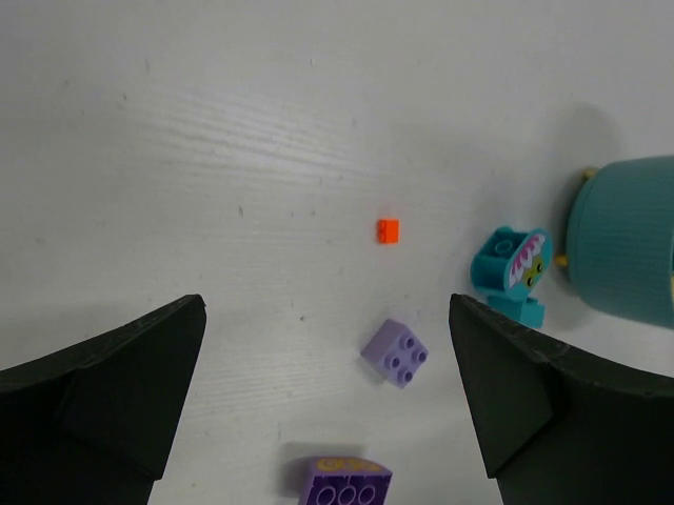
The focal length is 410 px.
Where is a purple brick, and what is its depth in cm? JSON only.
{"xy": [394, 351], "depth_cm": 26.3}
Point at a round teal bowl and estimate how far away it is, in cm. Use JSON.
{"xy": [621, 220], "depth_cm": 32.0}
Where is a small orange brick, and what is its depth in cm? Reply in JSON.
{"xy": [387, 226], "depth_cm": 26.5}
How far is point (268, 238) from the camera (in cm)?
22.9
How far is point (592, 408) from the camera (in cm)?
6.6
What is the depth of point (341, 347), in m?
0.26
